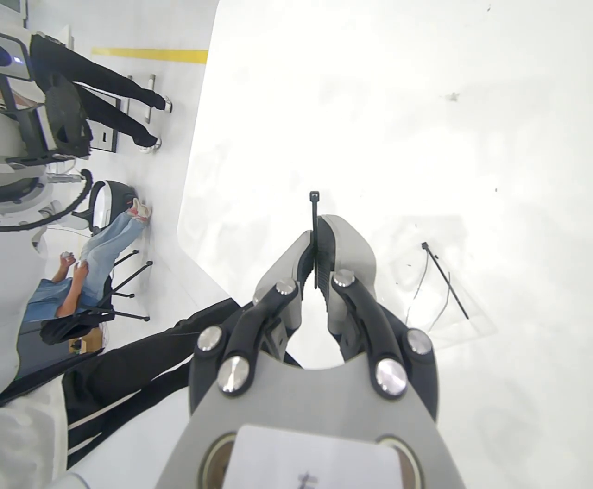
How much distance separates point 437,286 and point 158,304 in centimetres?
270.9

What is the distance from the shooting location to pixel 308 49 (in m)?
0.32

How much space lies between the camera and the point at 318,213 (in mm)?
308

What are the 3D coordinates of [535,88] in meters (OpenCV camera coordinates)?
(0.196, -0.125, 0.182)

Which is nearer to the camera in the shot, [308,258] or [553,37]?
[308,258]

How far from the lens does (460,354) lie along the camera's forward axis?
0.703 feet

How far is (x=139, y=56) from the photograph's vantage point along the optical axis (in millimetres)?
2266

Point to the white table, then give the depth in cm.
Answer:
[370,116], 26.4 cm

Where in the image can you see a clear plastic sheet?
[463, 314]

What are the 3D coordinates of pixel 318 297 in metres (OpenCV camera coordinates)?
(0.006, 0.102, 0.309)

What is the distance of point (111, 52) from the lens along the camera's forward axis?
2.78m

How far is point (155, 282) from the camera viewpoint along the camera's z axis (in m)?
2.19

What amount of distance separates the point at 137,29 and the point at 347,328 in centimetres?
373.6

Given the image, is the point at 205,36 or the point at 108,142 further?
the point at 108,142

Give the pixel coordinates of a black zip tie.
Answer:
(315, 217)

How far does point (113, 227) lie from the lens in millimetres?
1952

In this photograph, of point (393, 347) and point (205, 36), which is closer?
point (393, 347)

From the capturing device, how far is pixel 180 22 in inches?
70.93

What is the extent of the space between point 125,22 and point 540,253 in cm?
421.4

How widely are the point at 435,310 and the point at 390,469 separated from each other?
22.0 centimetres
